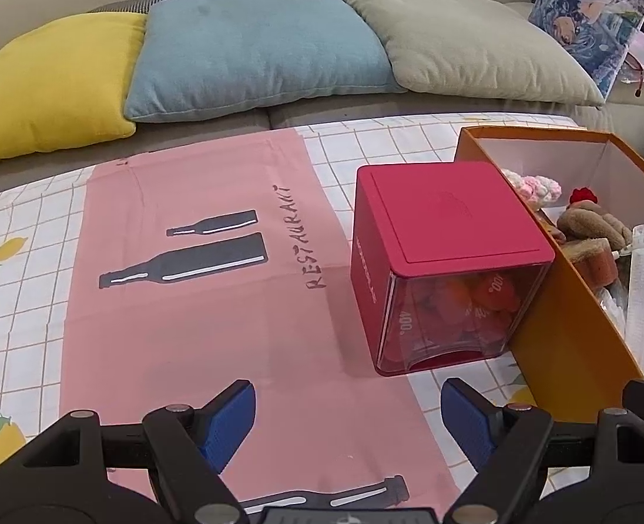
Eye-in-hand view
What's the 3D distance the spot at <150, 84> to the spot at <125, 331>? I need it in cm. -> 38.6cm
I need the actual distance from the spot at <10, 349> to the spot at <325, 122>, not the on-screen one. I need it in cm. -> 54.1cm
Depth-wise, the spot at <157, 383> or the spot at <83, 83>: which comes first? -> the spot at <157, 383>
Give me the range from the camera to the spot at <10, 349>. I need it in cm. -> 34.0cm
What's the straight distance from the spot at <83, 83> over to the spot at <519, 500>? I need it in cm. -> 70.3cm
